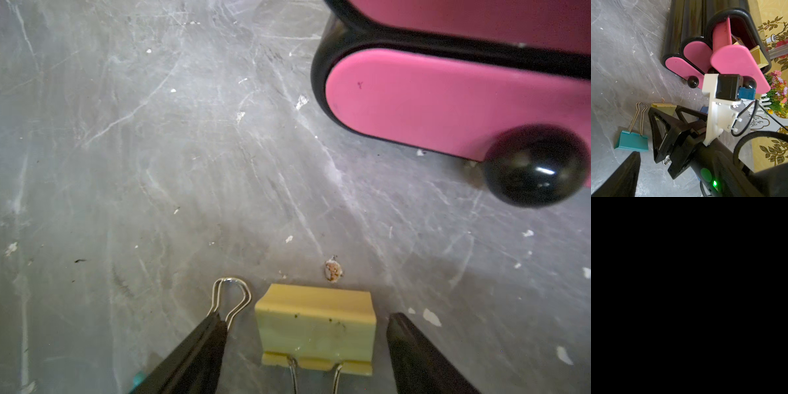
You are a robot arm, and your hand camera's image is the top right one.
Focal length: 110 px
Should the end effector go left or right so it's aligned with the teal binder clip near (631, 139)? left
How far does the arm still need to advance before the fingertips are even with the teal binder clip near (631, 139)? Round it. 7 cm
